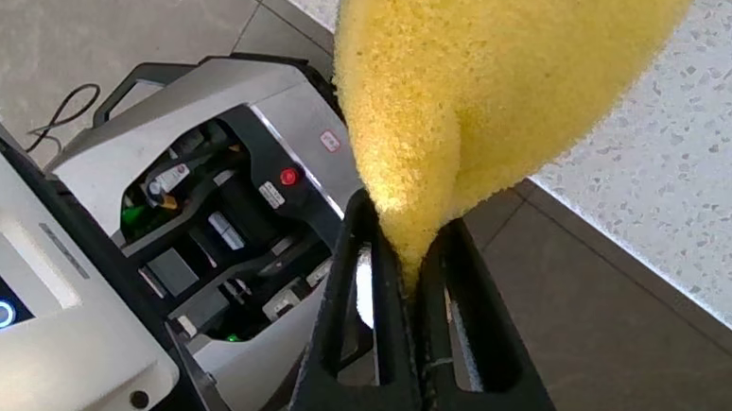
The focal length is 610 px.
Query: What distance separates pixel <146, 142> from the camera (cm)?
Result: ~122.3 cm.
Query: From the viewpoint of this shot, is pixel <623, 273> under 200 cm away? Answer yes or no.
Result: Yes.
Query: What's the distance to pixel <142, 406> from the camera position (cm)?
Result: ~36.7 cm.
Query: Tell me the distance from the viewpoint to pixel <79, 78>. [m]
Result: ~1.589 m.
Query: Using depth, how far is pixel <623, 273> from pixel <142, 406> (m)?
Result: ~1.132 m.
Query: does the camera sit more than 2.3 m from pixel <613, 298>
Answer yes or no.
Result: No.
